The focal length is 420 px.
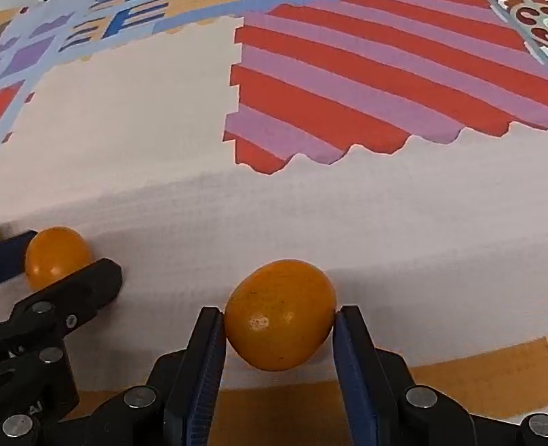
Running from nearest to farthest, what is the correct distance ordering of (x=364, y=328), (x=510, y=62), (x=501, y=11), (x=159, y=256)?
(x=364, y=328) < (x=159, y=256) < (x=510, y=62) < (x=501, y=11)

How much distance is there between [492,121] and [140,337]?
0.19m

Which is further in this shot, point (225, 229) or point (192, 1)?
point (192, 1)

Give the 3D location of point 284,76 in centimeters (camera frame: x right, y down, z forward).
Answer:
(0.6, -8.6, 23.5)

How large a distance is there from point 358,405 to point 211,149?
15.7 centimetres

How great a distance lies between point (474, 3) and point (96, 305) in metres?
0.30

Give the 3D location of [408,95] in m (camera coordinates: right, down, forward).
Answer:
(0.071, -0.067, 0.205)

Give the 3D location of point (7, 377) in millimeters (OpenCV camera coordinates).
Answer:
(-70, 41, 88)

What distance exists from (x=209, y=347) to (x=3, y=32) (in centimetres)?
61.2

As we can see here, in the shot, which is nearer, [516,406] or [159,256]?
[516,406]

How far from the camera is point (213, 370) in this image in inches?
3.82

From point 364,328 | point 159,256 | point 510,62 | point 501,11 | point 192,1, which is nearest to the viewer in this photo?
point 364,328

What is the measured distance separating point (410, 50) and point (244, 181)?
13.3cm

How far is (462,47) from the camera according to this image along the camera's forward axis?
0.22m

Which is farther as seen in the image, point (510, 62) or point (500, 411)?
point (510, 62)

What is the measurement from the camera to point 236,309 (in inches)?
4.53

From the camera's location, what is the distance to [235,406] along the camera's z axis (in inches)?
5.27

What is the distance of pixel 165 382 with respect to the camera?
0.08 m

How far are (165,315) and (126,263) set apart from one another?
0.114 ft

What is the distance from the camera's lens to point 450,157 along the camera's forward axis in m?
0.18

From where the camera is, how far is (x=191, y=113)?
0.23 m

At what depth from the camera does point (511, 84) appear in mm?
195

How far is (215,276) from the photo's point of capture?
166 mm
